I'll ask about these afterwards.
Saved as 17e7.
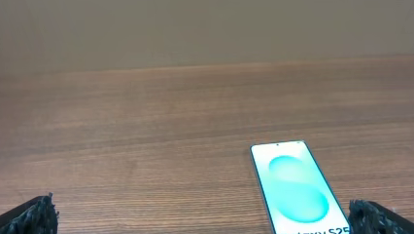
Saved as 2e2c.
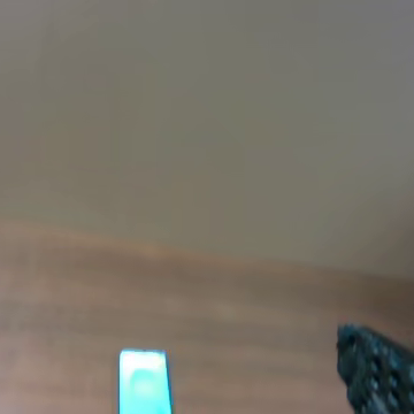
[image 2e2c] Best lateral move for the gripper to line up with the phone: left.
